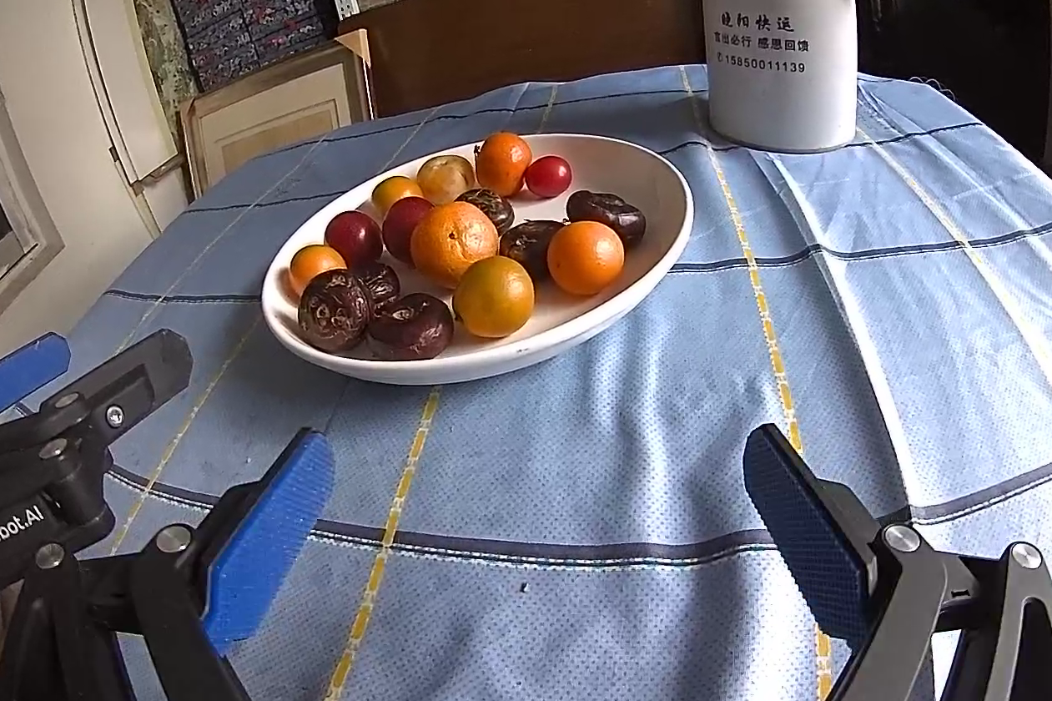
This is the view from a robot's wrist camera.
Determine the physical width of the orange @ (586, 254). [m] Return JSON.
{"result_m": 0.037}
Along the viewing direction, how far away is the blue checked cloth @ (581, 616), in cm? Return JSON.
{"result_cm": 14.0}
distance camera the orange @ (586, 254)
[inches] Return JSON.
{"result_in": 9.5}
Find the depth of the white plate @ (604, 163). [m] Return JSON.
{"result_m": 0.352}
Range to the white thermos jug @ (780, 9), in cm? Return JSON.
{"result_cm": 31.4}
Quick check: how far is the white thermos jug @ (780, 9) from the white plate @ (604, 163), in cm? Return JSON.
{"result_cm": 18.5}
